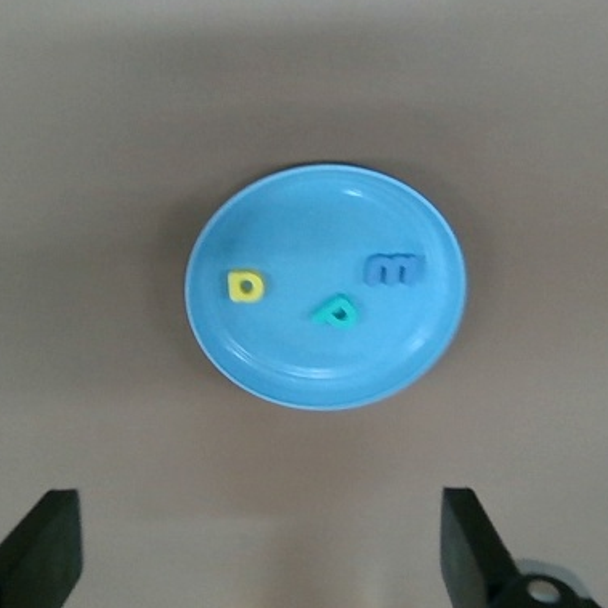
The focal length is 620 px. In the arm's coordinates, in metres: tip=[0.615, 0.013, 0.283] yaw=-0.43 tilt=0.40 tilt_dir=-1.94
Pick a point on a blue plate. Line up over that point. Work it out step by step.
Blue plate: pixel (313, 358)
Going straight down, the gripper lands at: (274, 159)
Offset right in the picture ≈ 0.026 m
Offset up in the picture ≈ -0.159 m
Picture right, in the arm's axes = (cos(yaw), sin(yaw)) = (cos(-0.43), sin(-0.43)) = (0.909, -0.417)
Picture up, in the arm's axes = (-sin(yaw), cos(yaw)) = (0.417, 0.909)
Move = offset right × picture right + offset up × picture up = 0.026 × (0.909, -0.417) + (-0.159) × (0.417, 0.909) = (-0.043, -0.155) m
Target = tip + move = (0.615, 0.013) + (-0.043, -0.155) = (0.572, -0.142) m
Distance to move = √((-0.043)² + (-0.155)²) = 0.161 m
Lined up to begin with (within 0.02 m)? 0.161 ≥ 0.02, so no
